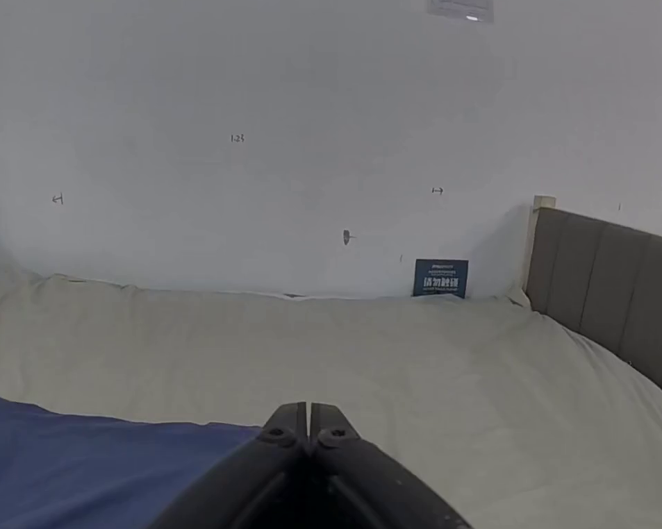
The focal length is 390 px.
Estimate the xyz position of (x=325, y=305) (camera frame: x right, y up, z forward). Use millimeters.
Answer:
(-15, -116, 1099)

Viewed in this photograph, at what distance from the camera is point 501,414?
1.941ft

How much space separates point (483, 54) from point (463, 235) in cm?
58.5

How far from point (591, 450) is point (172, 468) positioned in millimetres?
592

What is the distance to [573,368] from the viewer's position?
27.55 inches

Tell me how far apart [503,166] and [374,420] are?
92.5 cm

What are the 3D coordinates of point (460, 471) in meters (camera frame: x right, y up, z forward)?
(0.176, -0.283, 0.473)

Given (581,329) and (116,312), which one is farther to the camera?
(116,312)

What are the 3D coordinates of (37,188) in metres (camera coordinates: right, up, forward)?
(-1.024, 0.249, 1.106)

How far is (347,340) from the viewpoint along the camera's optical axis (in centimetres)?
87.8

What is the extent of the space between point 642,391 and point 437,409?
0.391 m

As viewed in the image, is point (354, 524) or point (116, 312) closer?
point (354, 524)

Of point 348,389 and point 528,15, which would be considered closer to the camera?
point 348,389

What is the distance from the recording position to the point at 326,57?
3.466 ft

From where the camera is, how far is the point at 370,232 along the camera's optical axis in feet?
3.905

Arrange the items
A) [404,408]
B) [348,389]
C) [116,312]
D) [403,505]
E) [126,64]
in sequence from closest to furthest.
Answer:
[403,505], [404,408], [348,389], [116,312], [126,64]

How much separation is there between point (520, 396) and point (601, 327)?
306 mm

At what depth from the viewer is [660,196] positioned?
1197 mm

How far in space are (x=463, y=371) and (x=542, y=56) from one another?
41.26 inches

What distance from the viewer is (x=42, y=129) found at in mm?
1058

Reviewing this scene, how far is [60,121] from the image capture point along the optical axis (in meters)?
1.056

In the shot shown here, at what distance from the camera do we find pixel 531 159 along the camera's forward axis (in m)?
1.152

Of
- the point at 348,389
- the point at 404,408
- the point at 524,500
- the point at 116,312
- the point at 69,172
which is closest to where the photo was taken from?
the point at 524,500
